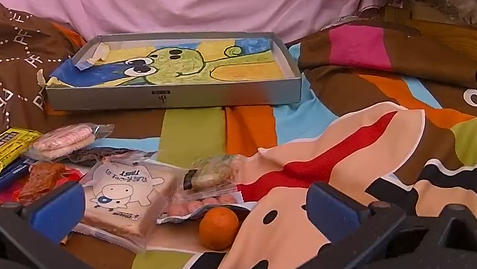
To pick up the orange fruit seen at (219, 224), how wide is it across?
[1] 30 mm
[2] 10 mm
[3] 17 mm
1
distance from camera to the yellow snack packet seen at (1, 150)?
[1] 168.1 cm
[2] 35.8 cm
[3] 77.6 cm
2
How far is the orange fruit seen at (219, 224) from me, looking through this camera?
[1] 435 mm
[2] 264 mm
2
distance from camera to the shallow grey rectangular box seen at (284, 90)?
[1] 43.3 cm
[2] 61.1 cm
1
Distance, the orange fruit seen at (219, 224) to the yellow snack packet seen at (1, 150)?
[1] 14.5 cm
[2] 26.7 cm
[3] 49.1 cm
2
